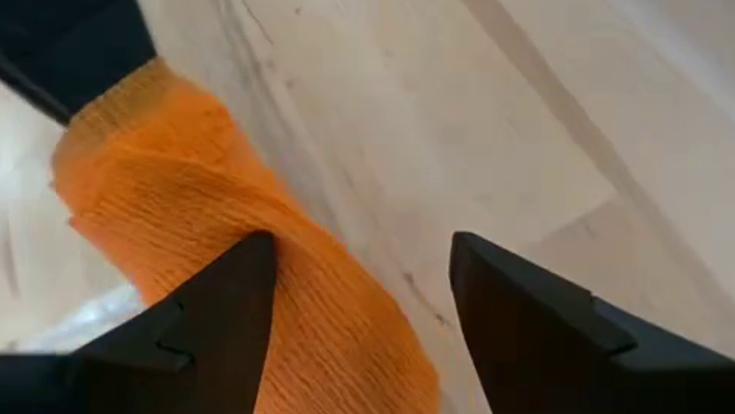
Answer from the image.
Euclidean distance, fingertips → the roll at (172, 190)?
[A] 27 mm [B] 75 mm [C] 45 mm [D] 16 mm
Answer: [C]
